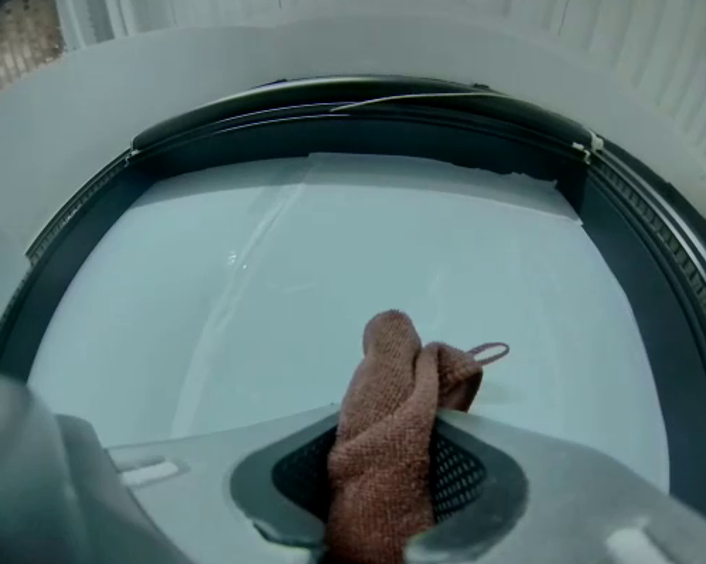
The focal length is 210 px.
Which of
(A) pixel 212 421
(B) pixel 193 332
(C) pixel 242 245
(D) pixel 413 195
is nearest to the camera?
(A) pixel 212 421

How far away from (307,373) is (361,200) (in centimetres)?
18.9

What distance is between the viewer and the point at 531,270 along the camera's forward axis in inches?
6.33

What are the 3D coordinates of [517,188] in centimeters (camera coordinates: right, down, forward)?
(24.1, -14.5, 25.2)

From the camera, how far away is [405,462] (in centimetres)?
5.5

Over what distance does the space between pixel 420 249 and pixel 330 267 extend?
0.08 m

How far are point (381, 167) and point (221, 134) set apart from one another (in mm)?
266

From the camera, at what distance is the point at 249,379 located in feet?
0.42

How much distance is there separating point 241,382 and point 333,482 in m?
0.09

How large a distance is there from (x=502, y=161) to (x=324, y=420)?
1.284 feet

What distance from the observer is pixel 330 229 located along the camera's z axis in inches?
8.13

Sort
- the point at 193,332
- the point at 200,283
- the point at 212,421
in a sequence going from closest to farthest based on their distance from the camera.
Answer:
the point at 212,421, the point at 193,332, the point at 200,283

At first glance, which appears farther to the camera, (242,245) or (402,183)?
(402,183)

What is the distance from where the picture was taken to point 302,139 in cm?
29.7

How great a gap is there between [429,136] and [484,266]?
0.22 metres

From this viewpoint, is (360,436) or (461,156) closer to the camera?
(360,436)

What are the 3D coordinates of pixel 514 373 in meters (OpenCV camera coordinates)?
(0.106, 0.061, 0.111)

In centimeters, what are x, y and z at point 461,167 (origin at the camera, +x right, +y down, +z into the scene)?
(16.4, -18.2, 28.6)

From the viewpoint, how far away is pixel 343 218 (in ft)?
0.71

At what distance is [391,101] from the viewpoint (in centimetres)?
22.5

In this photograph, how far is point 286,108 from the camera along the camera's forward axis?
0.25 meters

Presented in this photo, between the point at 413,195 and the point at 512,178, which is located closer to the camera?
the point at 413,195

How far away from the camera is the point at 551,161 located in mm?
230
